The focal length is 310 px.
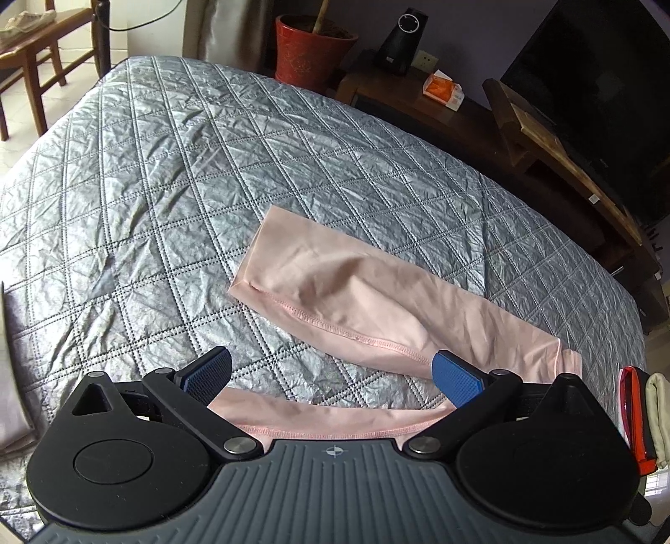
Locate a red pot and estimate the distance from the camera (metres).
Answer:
(310, 50), 0.715 metres

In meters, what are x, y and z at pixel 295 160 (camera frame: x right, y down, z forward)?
(-0.047, -0.146, 0.360)

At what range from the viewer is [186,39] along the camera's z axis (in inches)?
27.82

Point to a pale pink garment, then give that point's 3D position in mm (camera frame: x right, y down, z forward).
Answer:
(356, 293), at (20, 12, 286)

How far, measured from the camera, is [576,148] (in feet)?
2.73

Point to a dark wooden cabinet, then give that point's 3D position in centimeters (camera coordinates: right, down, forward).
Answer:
[419,101], at (27.0, -57.0, 85.1)

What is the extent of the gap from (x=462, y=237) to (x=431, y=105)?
2.321 ft

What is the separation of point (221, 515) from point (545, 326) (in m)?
0.46

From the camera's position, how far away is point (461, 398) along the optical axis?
0.11 metres

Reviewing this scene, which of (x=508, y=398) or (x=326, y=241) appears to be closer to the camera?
(x=508, y=398)

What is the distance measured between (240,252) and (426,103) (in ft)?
2.88

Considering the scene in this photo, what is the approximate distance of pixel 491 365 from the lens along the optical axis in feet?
0.98

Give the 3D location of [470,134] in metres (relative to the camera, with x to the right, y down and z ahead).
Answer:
(0.435, -0.466, 0.853)

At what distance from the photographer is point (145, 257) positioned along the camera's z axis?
0.25m

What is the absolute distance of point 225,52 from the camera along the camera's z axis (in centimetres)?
78.3

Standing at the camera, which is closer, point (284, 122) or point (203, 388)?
point (203, 388)

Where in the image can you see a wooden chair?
(34, 55)

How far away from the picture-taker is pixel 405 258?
1.111 ft

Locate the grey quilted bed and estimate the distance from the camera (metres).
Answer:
(168, 188), 0.287 metres

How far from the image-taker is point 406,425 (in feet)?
0.82

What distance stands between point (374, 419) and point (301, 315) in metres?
0.11

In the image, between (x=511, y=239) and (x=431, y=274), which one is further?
(x=511, y=239)

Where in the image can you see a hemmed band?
(327, 423)
